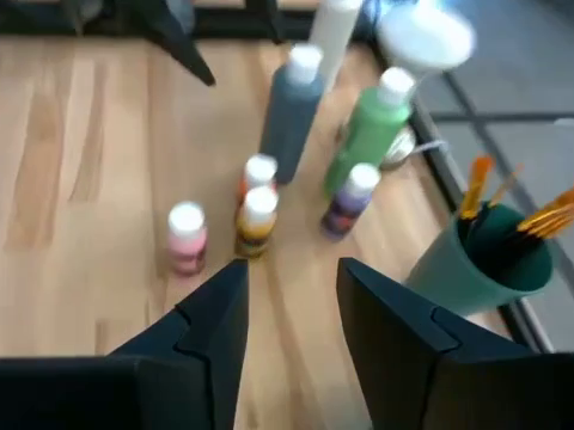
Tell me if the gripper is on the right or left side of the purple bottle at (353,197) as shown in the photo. Left
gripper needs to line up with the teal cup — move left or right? Right
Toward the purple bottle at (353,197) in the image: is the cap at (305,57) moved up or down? Down
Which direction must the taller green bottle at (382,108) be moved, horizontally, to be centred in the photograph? Left
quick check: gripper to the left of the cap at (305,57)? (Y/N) Y
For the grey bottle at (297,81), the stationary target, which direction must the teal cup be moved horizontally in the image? Left
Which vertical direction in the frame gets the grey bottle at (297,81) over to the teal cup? Down
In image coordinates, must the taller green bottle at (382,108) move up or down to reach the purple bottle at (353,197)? Down
